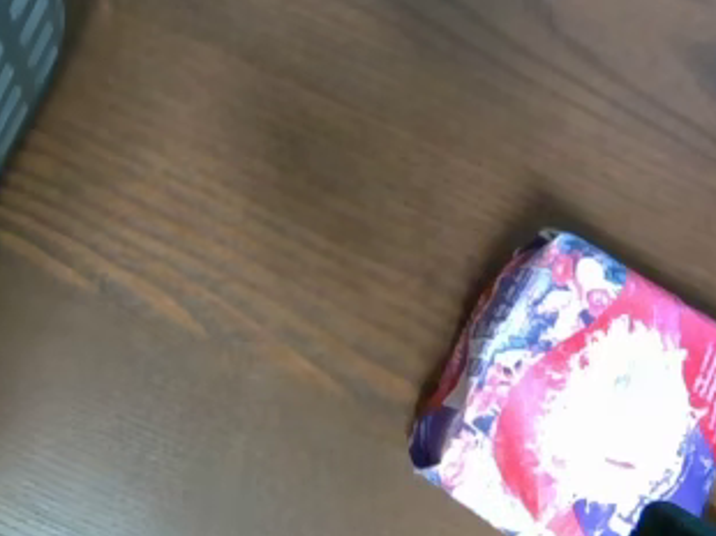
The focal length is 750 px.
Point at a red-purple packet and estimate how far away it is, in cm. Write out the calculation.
Pixel: (587, 407)
Edges: (512, 535), (660, 289)
Span in pixels = √((660 − 512)² + (535 − 289)²) = 287 px
True span ≈ 13.0 cm
Distance = focal length × true span / span in pixels = 750 × 13.0 / 287 = 34.0 cm
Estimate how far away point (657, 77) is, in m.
0.420
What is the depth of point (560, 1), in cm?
42.4
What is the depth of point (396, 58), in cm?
41.1
